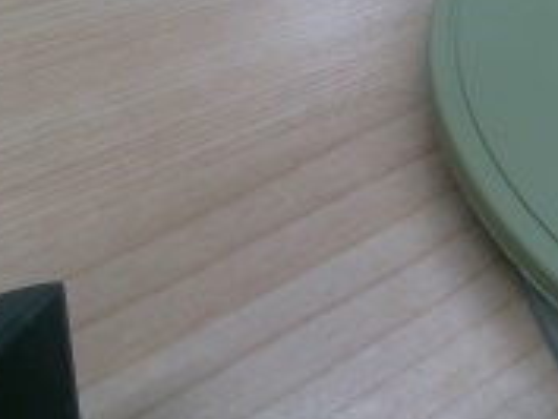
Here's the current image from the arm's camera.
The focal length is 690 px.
How far apart are the surface at <458, 92> and the surface at <17, 225> in real space, point to point? (in cm) No need to be exact. Digits only.
9
camera distance: the surface at <458, 92> less than the surface at <115, 61>?
yes
Please report the distance between the lens and the surface at <17, 225>. (in cm) No need to be exact. Digits only.
13
How far apart are the surface at <115, 61> and the surface at <351, 11> in real space, point to point? (in cm) No need to be exact. Digits only.
6
How far away does the surface at <294, 193> sit from the point where this was shot? (in cm) No need to be exact. Digits only.
14
